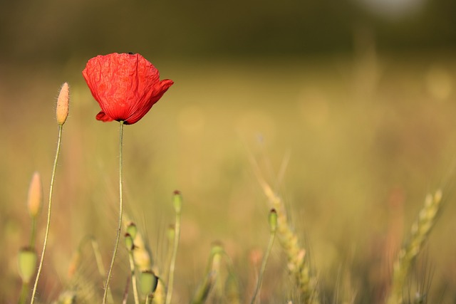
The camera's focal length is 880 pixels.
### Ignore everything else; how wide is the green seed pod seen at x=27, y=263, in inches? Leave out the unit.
0.4

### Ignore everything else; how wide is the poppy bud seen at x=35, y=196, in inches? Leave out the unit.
0.3

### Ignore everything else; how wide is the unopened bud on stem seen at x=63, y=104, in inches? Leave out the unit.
0.3

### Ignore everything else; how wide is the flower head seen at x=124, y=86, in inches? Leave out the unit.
1.9

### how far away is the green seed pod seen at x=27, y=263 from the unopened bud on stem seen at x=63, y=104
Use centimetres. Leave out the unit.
9.6

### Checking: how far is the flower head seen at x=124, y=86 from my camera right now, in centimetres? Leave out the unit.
51.7

